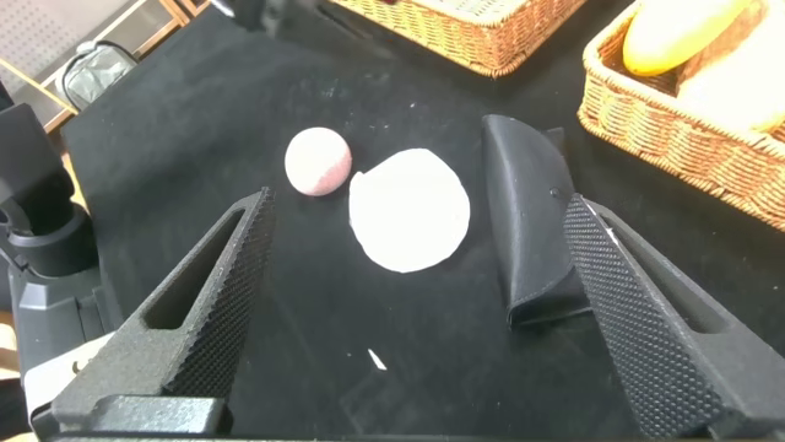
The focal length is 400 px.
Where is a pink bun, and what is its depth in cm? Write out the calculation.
Location: (317, 161)
Edges: (318, 128), (318, 195)
Span in pixels = 195 - 128 = 67 px
Actual span ≈ 6.7 cm
Depth = focal length · actual span / span in pixels = 400 · 6.7 / 67 = 40.0 cm
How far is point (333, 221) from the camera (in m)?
0.40
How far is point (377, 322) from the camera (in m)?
0.33
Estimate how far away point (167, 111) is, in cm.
59.2
